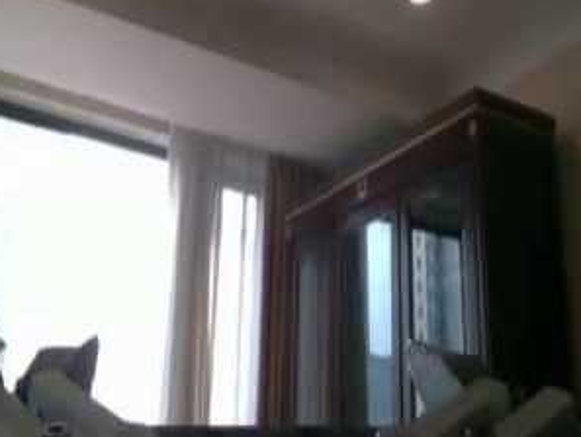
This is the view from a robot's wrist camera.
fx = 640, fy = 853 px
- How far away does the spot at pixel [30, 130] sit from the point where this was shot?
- Measured from the camera, the spot at pixel [30, 130] is 11.5 ft away.
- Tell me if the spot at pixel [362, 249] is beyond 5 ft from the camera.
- yes
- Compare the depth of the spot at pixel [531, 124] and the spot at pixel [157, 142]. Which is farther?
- Of the spot at pixel [531, 124] and the spot at pixel [157, 142], the one farther from the camera is the spot at pixel [157, 142].
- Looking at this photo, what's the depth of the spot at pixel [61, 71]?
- The distance between the lens and the spot at pixel [61, 71] is 10.4 ft.
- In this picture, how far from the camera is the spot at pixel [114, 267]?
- The camera is separated from the spot at pixel [114, 267] by 11.8 ft.
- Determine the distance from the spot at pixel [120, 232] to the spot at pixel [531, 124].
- Straight-line distance, the spot at pixel [120, 232] to the spot at pixel [531, 124]: 7.3 ft.
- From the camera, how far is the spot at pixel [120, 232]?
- The z-distance from the camera to the spot at pixel [120, 232] is 12.0 ft.
